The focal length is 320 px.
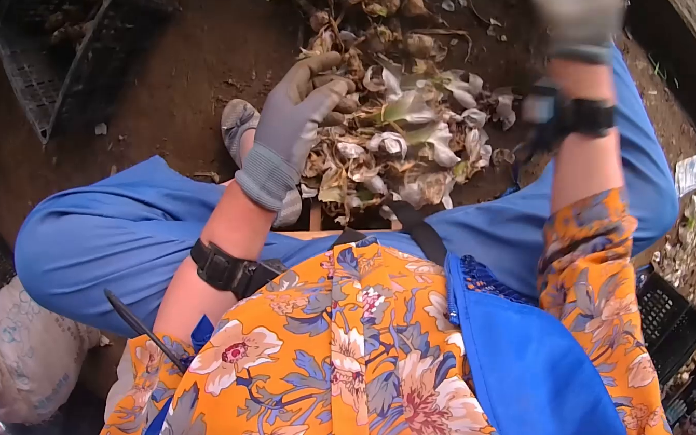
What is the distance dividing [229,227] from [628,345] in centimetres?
33.9

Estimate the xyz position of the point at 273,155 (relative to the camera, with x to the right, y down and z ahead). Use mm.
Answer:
(-68, -54, 276)

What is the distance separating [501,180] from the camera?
623 millimetres

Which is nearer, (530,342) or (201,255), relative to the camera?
(530,342)

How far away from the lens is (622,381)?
132 mm

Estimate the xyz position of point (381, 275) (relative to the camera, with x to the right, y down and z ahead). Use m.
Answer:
(0.022, 0.039, 0.215)

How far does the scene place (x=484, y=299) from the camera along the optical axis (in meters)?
0.191

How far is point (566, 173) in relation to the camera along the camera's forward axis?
25.3 centimetres

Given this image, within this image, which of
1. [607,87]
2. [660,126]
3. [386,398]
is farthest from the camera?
[660,126]

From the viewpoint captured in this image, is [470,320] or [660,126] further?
[660,126]

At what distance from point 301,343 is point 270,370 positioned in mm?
26

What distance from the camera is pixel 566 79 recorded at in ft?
0.761

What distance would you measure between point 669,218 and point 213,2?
0.858 m

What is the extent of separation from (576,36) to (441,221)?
283mm

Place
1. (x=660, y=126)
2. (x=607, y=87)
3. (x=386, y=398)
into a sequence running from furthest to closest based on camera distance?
(x=660, y=126) > (x=607, y=87) > (x=386, y=398)

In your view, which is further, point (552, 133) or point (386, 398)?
point (552, 133)

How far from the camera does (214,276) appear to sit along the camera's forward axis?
0.283 metres

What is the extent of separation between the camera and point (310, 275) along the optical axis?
0.270 meters

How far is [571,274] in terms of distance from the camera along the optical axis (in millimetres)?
227

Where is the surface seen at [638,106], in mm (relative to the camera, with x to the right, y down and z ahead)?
(426, -171, 309)

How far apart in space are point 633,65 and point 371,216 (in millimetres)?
773

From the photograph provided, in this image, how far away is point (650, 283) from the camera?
0.715 metres

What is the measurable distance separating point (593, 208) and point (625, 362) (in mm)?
152
